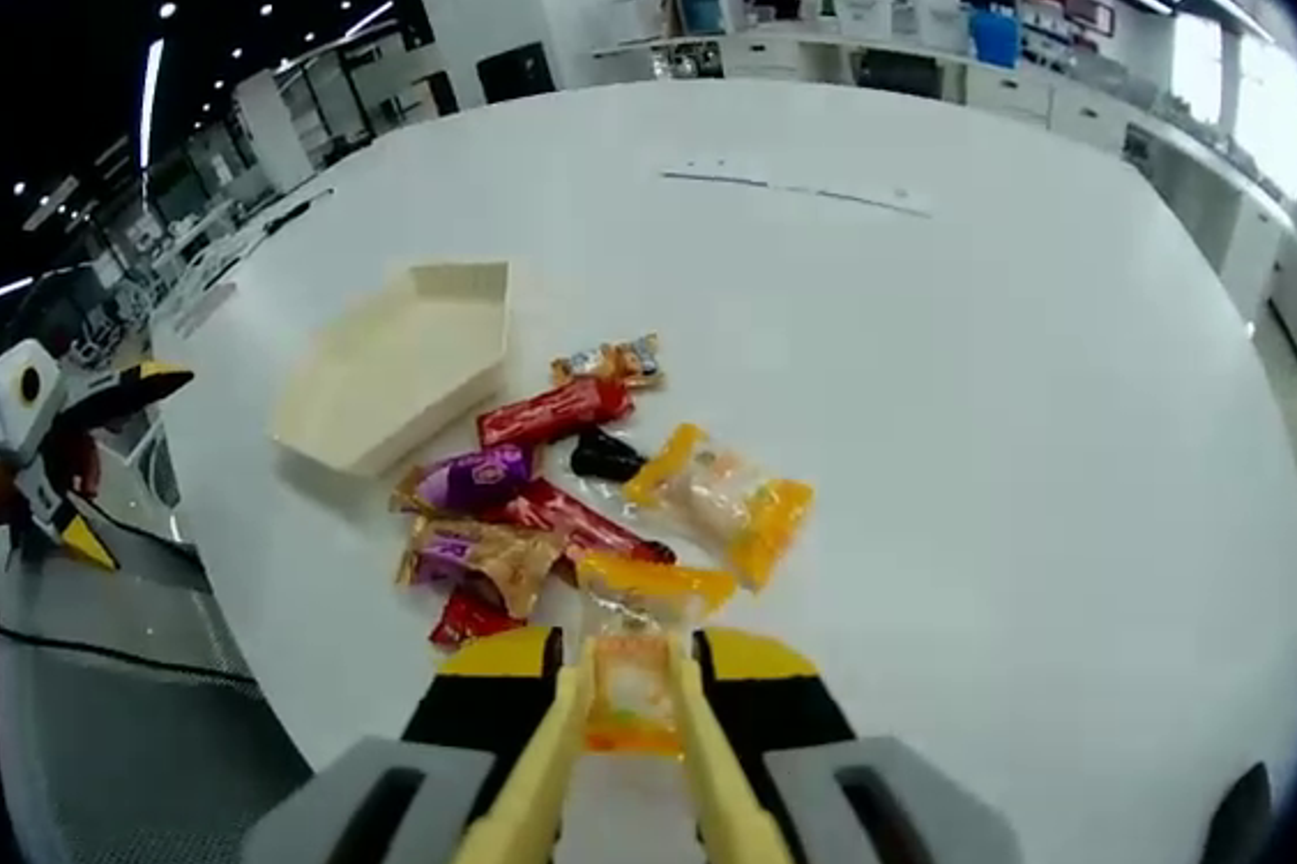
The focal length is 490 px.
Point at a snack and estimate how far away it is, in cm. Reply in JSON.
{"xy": [745, 510], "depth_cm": 19.5}
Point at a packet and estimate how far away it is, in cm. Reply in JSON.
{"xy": [498, 561], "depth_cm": 19.1}
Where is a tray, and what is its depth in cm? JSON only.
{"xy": [406, 360], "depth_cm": 33.7}
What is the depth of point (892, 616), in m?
0.163
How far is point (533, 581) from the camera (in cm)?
18.6
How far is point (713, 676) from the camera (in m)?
0.083
